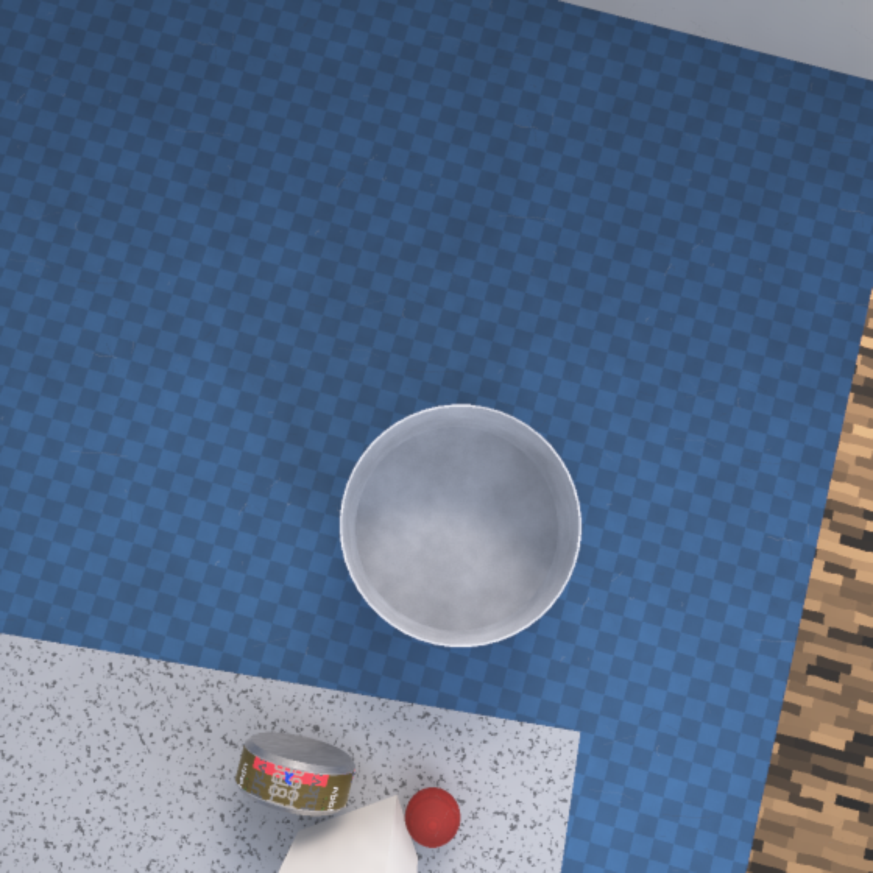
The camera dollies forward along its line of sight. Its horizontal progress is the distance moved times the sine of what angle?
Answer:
Approx. 7 degrees.
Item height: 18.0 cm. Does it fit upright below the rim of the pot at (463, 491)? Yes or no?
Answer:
No.
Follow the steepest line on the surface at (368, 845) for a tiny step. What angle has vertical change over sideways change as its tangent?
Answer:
Approx. 90 degrees.
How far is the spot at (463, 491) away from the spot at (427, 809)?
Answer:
Approx. 24.4 cm.
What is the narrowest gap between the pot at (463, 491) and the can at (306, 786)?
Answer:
Approx. 10.8 cm.
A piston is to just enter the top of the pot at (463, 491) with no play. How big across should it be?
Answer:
Approx. 16.7 cm.
